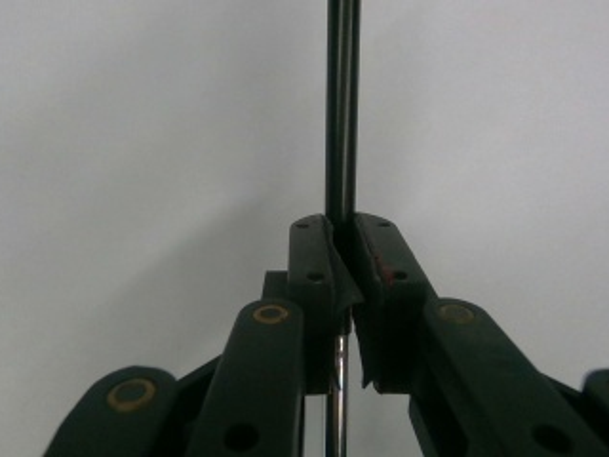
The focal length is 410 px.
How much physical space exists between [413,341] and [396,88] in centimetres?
9.3

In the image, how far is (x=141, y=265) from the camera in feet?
0.46

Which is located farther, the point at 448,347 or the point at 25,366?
the point at 25,366

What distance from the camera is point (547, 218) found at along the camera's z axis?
0.478 feet

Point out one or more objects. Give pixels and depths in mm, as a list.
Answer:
- glossy thin metal rod (343, 105): 82 mm

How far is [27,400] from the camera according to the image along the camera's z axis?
14.0 centimetres

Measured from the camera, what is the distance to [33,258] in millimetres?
138

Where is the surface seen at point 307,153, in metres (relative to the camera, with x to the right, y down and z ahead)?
(0.001, -0.025, 0.140)

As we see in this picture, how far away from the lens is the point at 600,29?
0.467 feet

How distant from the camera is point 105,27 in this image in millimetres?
135

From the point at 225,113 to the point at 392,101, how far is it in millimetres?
57

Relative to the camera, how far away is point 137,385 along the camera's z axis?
0.06 m

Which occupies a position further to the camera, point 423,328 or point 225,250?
point 225,250

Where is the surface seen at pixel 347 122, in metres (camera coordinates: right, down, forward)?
(0.009, -0.021, 0.083)

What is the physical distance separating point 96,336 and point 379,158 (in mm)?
114

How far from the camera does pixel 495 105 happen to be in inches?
5.60

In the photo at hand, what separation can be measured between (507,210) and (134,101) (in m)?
0.13

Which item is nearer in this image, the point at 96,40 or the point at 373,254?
the point at 373,254
